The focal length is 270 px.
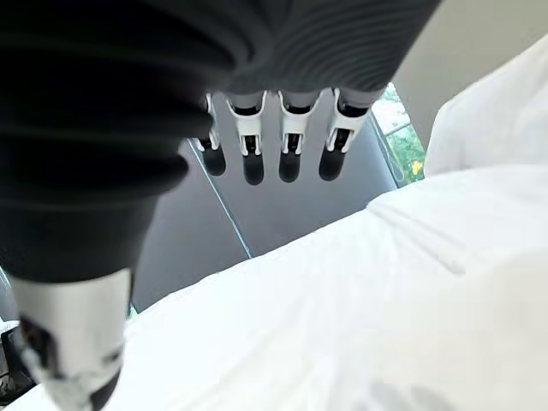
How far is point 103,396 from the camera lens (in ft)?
0.303

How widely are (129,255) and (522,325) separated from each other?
24.6 centimetres

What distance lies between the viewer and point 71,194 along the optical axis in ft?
0.174

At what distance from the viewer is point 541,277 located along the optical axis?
20.4 centimetres

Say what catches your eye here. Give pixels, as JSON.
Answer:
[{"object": "sheet", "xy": [385, 300]}]

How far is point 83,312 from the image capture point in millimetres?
71

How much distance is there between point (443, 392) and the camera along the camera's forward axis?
0.171 m

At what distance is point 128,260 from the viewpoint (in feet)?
0.231

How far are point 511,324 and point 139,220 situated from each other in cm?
24.7

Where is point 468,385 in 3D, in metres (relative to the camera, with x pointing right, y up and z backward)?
(0.129, -0.104, -0.167)

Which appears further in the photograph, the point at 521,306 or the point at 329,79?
the point at 521,306

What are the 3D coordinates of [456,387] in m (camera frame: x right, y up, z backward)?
(0.123, -0.106, -0.170)

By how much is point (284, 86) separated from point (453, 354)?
8.42 inches

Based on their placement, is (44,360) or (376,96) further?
(376,96)

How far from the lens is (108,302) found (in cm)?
7.3

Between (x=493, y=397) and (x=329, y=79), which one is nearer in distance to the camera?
(x=329, y=79)

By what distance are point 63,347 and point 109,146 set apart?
0.057 meters

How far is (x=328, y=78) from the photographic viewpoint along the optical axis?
8.2 centimetres
